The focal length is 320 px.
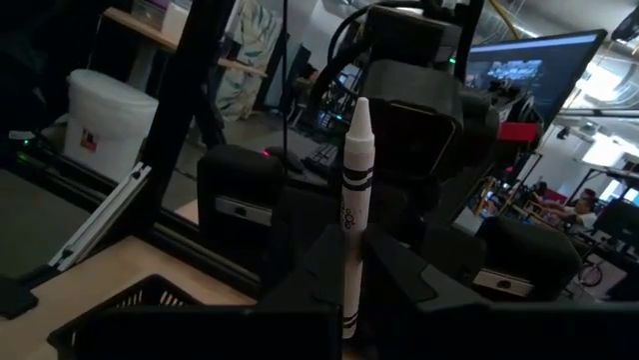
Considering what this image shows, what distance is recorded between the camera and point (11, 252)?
0.348 metres

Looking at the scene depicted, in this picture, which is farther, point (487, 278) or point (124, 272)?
point (124, 272)

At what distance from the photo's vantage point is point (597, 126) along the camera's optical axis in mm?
4313

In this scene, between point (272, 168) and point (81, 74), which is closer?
point (272, 168)

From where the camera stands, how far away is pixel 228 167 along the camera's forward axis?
0.538 feet

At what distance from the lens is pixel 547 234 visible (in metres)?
0.159

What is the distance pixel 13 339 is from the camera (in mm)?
276

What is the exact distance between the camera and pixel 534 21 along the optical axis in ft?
12.998

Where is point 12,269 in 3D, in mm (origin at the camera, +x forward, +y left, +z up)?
(330, 319, -90)

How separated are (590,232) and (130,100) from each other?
4.712 meters

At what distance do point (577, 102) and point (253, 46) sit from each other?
14.185ft

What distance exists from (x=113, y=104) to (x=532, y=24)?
4627mm

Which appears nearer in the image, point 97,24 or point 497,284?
point 497,284

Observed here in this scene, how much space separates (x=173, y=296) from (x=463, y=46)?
34.5 centimetres

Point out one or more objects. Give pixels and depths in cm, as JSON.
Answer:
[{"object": "silver-grey crayon", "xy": [351, 209], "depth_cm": 9.6}]

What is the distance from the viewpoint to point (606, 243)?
3.579m

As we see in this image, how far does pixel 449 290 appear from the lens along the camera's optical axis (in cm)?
6.3

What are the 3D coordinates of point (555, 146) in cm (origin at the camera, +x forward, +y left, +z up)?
(451.2, -326.4, 49.2)
